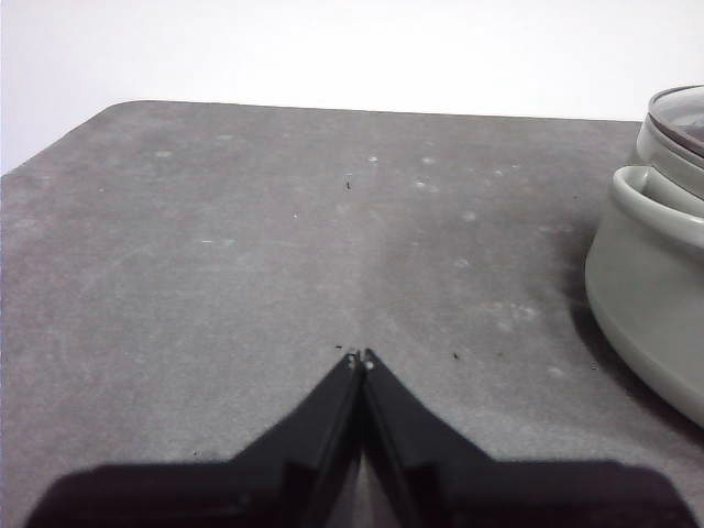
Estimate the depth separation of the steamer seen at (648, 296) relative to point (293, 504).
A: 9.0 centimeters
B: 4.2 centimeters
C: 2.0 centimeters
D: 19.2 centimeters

D

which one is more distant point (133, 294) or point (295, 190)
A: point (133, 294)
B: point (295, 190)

B

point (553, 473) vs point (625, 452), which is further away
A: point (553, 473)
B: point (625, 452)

B

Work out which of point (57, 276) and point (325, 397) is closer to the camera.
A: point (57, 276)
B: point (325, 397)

B

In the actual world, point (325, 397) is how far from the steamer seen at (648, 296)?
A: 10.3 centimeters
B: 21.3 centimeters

B

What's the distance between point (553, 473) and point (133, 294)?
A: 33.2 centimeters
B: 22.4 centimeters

A

